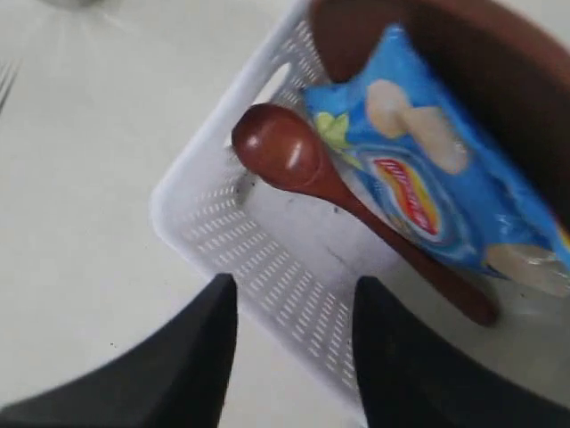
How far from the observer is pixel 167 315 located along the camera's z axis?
0.990 feet

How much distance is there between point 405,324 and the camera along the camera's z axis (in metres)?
0.091

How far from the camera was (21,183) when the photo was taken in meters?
0.310

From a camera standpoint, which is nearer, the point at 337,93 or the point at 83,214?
the point at 337,93

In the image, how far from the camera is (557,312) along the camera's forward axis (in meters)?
0.254

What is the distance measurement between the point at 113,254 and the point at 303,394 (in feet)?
0.520

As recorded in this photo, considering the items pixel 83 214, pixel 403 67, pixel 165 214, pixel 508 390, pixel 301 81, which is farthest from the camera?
pixel 83 214

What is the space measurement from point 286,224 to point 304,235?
13mm

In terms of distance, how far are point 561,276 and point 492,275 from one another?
38mm

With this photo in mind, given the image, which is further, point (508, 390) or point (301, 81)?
point (301, 81)

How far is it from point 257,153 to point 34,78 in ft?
0.614

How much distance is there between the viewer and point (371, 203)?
0.263 meters

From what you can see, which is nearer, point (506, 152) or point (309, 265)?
point (506, 152)

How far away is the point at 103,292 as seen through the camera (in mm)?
309

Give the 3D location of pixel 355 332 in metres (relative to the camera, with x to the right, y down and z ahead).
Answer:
(0.019, 0.036, 0.116)

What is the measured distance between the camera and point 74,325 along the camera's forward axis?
0.316 meters

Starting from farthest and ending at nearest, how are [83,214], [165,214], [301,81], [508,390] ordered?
[83,214], [301,81], [165,214], [508,390]

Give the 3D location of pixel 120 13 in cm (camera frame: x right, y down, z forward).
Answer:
(-10.4, -11.6, 28.3)

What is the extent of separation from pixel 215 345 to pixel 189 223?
12.7cm

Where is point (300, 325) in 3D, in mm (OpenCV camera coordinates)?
(8, 63, 214)

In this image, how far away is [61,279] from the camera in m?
0.313

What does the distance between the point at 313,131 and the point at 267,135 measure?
0.029 meters

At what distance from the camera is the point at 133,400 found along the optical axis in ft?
0.203
